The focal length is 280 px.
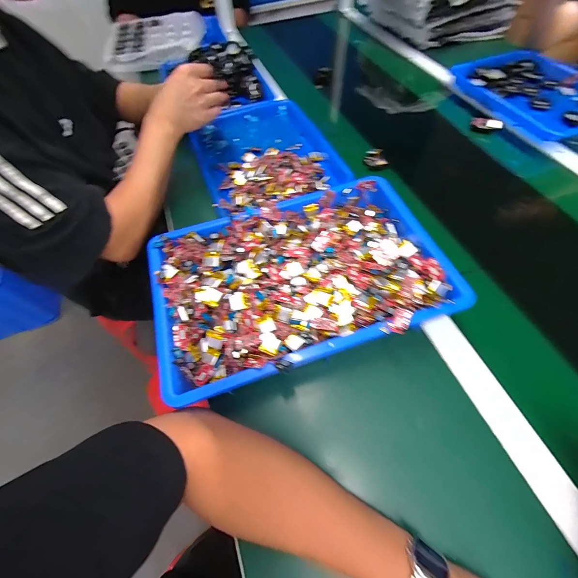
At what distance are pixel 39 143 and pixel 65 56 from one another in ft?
0.98

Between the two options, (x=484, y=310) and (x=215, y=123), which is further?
(x=215, y=123)

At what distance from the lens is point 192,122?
1.527ft

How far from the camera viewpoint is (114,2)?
99.5cm

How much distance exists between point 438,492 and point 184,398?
30.3 cm

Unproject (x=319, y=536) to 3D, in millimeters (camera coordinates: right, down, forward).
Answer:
(29, 233, 266)

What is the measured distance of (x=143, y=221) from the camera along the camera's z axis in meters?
0.48

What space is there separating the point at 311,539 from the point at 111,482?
0.18 metres

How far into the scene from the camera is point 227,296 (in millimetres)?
341

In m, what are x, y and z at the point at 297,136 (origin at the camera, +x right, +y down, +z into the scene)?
(0.019, -0.339, 0.630)

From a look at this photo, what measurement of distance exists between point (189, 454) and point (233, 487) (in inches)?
2.04

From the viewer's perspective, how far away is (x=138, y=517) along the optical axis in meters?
0.22

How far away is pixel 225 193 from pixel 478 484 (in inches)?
21.55

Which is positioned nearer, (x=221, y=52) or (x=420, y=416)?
(x=420, y=416)

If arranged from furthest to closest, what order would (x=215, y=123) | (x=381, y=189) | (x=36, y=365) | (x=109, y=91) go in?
1. (x=36, y=365)
2. (x=109, y=91)
3. (x=215, y=123)
4. (x=381, y=189)

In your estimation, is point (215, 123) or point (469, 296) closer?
point (469, 296)

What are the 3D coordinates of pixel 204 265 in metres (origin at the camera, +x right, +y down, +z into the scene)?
(-0.115, -0.032, 0.383)

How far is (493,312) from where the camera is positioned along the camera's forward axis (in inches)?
14.92

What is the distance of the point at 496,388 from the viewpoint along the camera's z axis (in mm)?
343

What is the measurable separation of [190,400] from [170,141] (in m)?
0.41

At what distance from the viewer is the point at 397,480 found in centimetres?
34.2

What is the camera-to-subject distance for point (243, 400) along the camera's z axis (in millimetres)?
354

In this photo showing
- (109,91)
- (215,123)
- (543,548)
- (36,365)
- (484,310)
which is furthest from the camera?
(36,365)
